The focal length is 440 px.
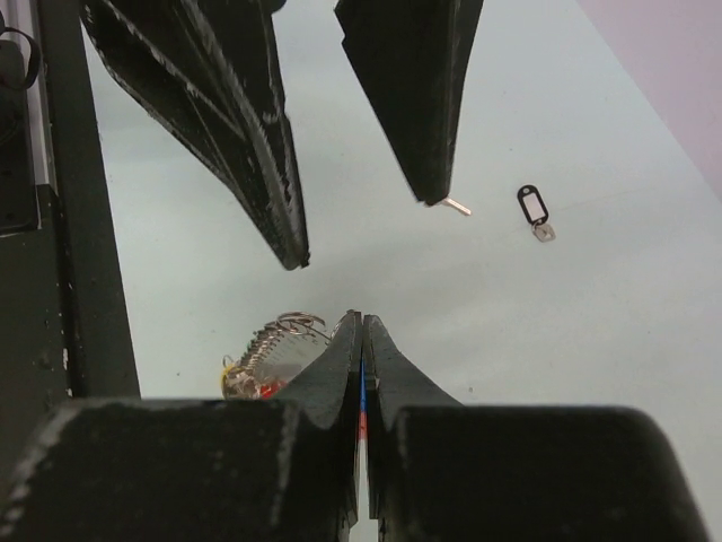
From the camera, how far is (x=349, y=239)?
1.341ft

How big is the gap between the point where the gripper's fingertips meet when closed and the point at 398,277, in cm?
25.8

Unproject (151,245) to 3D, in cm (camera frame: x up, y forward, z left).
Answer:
(2.3, 36.2, 17.7)

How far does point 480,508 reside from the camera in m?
0.03

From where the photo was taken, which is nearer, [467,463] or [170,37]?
[467,463]

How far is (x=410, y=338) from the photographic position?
382mm

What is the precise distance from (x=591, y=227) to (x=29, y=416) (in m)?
0.54

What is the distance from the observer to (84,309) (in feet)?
1.10

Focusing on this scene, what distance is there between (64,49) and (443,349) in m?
0.47

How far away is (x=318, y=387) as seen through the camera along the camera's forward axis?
85mm

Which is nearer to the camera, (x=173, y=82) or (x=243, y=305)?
(x=173, y=82)

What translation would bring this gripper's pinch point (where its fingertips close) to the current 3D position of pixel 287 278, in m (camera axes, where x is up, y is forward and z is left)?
(0.013, 0.228, 0.066)

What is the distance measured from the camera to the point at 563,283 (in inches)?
17.63

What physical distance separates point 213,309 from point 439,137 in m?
0.27

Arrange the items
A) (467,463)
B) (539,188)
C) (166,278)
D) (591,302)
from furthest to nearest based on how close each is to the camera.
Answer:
(539,188) → (591,302) → (166,278) → (467,463)

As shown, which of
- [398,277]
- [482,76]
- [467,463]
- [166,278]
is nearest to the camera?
[467,463]

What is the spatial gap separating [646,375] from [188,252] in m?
0.44

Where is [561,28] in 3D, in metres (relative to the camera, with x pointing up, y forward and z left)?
(0.363, 0.648, -0.290)

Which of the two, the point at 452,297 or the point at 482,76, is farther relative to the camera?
the point at 482,76

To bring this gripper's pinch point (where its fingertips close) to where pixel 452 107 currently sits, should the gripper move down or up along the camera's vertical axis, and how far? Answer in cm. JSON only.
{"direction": "up", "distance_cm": 6.6}

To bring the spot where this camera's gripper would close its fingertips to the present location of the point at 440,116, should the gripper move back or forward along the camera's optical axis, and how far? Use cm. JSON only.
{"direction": "back", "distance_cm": 1.8}

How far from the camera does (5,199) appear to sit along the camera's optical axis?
1.122 ft

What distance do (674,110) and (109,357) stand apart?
0.73 m

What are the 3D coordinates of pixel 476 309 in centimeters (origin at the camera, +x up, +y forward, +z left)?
(-3.4, 41.0, -10.3)

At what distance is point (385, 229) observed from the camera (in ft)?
1.39

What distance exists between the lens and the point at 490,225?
0.46 metres

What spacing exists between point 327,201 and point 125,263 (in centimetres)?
18.1
